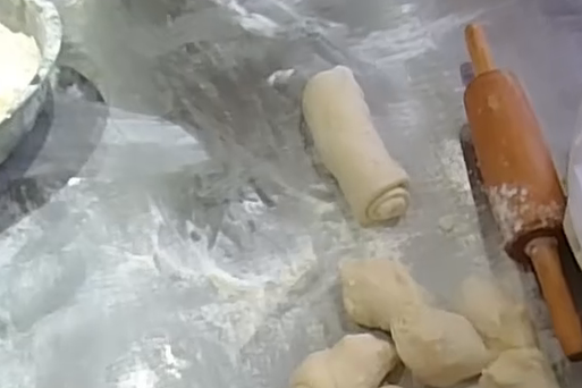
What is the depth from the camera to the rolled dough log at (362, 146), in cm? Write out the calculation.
Opposite edges: (313, 75), (390, 221)
Real size across the view ≈ 14.1 cm
Size in pixels = √((390 − 313)² + (221 − 75)²) = 165 px
Focal length ≈ 720 px
Distance = focal length × real size ÷ size in pixels = 720 × 14.1 ÷ 165 = 61.5 cm
